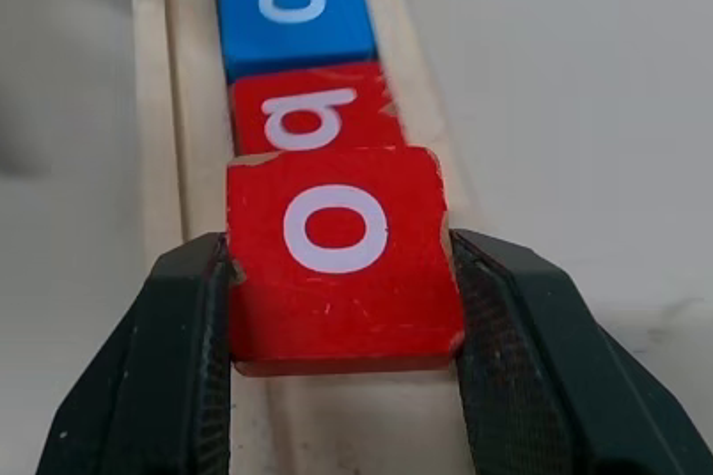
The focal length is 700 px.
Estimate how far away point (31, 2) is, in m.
0.165
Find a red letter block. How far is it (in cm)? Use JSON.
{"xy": [339, 107], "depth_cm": 13.5}
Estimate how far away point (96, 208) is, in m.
0.135
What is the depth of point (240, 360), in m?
0.090
